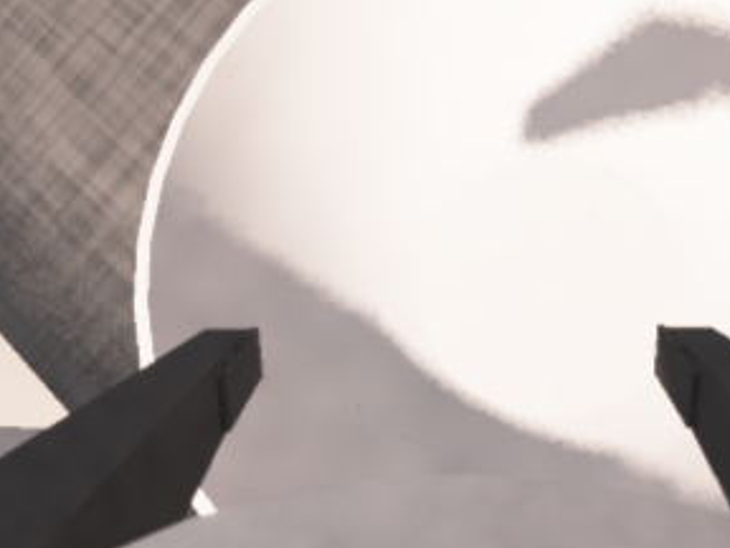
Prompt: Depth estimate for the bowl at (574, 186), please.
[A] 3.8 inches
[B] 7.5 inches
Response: [B]

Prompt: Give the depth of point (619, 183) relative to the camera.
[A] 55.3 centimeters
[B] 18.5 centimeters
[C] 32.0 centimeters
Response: [B]

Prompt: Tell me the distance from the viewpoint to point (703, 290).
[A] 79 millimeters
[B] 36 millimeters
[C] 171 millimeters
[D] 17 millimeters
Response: [C]

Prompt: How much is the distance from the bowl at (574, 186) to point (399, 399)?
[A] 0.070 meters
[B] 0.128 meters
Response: [A]

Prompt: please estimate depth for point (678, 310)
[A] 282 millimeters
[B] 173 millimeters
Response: [B]

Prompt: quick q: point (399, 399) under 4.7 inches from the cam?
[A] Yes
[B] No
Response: [B]

